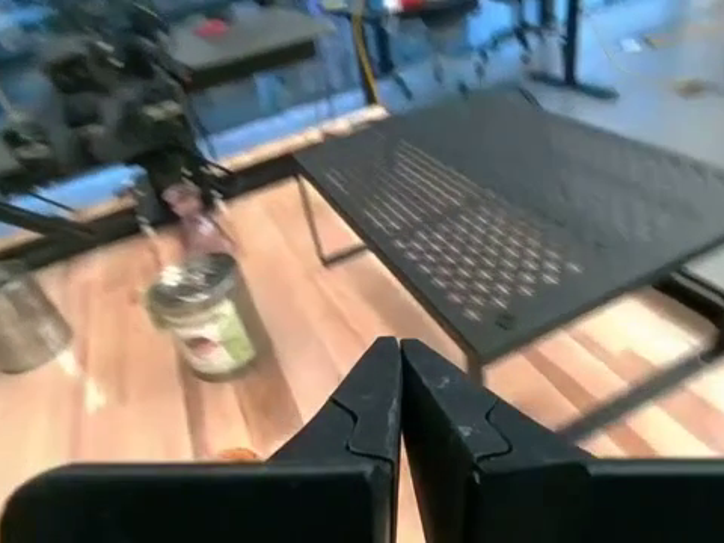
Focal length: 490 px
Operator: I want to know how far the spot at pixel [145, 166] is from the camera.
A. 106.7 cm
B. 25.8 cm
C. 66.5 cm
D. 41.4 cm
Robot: C.
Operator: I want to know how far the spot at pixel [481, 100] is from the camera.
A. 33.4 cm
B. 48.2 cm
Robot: B.
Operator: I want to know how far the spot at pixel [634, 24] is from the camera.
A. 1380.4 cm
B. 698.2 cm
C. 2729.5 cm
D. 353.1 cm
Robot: D.
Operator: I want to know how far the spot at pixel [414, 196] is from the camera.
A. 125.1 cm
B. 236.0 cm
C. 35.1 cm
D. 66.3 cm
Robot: C.
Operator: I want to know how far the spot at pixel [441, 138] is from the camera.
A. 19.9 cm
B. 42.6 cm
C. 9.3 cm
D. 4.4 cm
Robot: B.
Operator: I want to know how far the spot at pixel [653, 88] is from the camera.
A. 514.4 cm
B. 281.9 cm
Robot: B.
